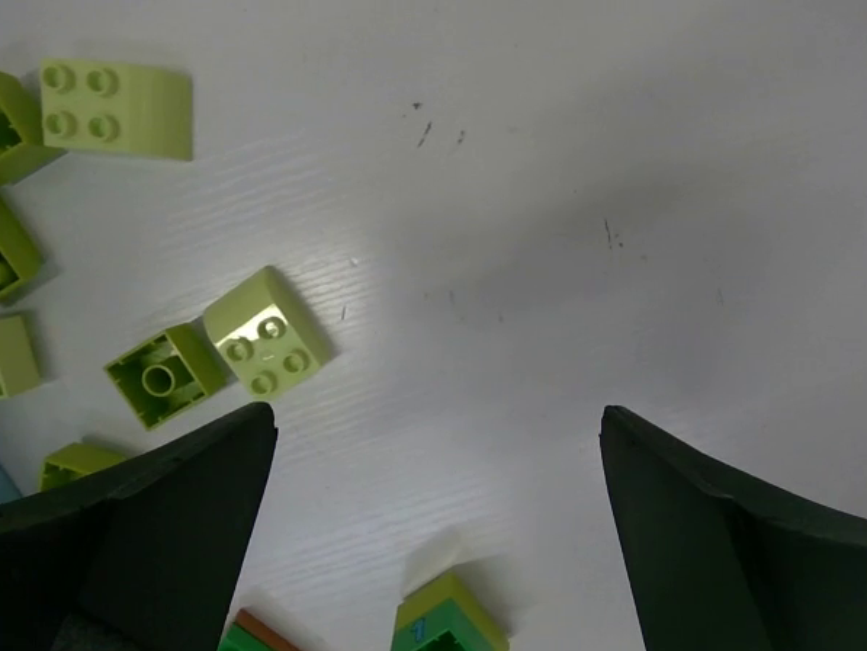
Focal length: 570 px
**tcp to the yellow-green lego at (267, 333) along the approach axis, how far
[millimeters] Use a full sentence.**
The axial distance from the jaws to the yellow-green lego at (267, 333) is 67 millimeters.

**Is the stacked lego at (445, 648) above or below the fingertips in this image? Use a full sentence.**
In the image, the stacked lego at (445, 648) is below the fingertips.

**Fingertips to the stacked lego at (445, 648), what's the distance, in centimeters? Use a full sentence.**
The Euclidean distance from the gripper fingertips to the stacked lego at (445, 648) is 13.6 centimeters.

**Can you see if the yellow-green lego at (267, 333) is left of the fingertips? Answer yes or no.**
yes

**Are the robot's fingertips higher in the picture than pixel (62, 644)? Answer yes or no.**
Yes.

